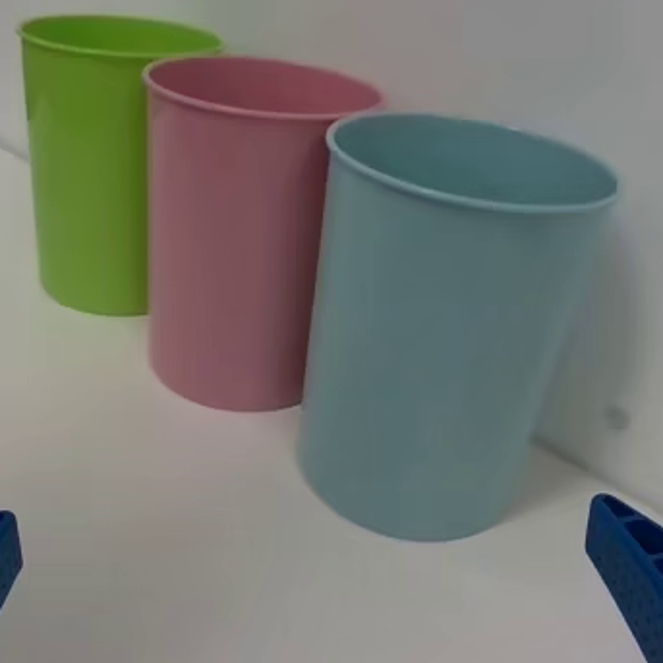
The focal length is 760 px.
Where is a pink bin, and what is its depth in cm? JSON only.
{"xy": [238, 174], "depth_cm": 46.5}
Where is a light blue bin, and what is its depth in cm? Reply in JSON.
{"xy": [443, 298], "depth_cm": 38.2}
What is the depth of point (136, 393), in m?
0.56
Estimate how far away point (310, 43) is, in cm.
59.8
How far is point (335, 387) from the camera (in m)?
0.45
